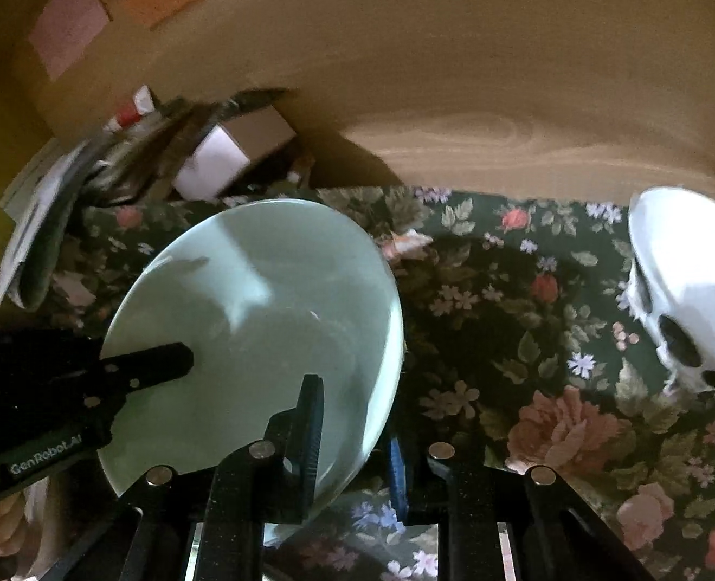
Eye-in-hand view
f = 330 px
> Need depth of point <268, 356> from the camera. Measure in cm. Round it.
16 cm
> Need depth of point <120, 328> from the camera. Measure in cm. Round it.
14 cm
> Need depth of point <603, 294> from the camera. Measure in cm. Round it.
16 cm
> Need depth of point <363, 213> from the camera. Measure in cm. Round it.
22 cm
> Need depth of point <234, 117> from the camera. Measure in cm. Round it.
19 cm
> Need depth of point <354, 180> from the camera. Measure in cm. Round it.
27 cm
